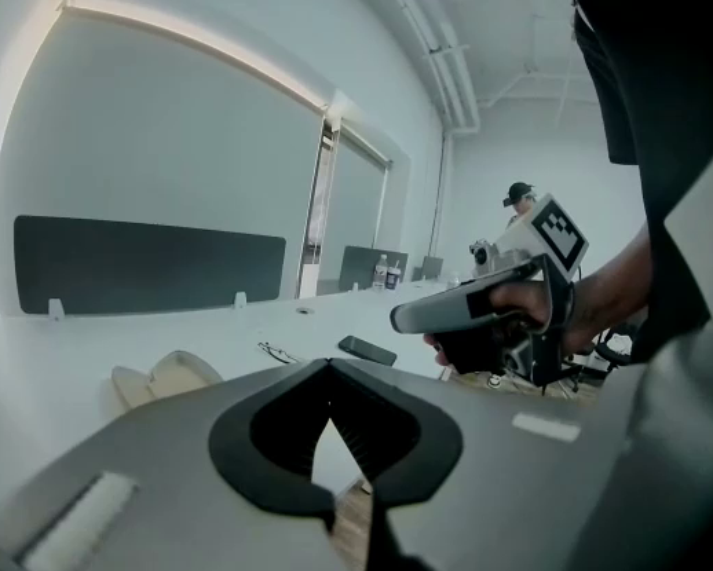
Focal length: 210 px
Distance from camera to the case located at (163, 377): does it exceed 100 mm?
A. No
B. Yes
B.
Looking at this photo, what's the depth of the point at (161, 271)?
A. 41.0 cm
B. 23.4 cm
A.
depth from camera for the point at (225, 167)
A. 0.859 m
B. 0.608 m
B.
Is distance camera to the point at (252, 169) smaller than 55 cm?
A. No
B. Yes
A.
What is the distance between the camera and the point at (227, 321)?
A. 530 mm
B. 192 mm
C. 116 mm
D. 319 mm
A.
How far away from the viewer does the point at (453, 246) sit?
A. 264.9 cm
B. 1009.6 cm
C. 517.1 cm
A.
